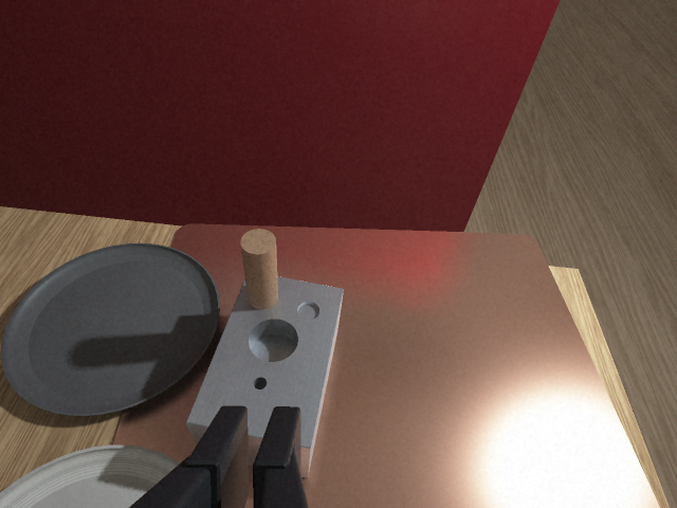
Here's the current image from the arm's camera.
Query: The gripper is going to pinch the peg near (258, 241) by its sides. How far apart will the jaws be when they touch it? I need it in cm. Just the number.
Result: 2
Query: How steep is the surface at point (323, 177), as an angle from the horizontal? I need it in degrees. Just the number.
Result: 90
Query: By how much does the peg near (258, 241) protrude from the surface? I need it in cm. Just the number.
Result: 6
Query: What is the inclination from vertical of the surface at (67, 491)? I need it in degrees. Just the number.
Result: 89
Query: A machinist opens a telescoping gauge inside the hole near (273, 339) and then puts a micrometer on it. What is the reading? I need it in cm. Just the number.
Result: 3
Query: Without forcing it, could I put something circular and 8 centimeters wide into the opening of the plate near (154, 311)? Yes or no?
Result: yes
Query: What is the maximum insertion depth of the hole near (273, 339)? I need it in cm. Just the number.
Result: 2
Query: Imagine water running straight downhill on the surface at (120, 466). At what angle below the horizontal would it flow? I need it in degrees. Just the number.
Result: 22
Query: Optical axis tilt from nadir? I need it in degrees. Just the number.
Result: 42
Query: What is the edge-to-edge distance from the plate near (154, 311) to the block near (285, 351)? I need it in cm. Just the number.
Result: 2
